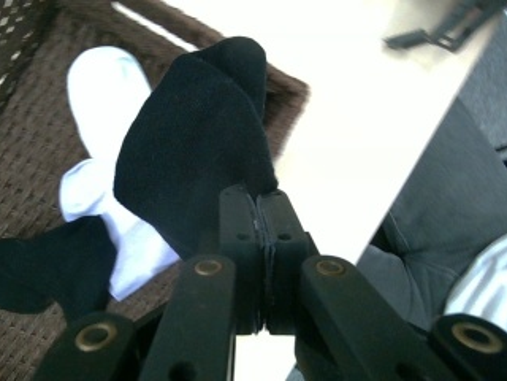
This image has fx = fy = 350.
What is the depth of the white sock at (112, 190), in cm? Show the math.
Physical size ≈ 24.8 cm
Endpoints: (89, 50), (129, 294)
Size in pixels = √((129 − 89)² + (294 − 50)²) = 247 px
Distance from the camera = focal length × physical size ÷ size in pixels = 350 × 24.8 ÷ 247 = 35.1 cm
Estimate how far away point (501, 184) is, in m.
0.496
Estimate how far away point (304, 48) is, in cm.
38.5
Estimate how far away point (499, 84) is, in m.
1.151
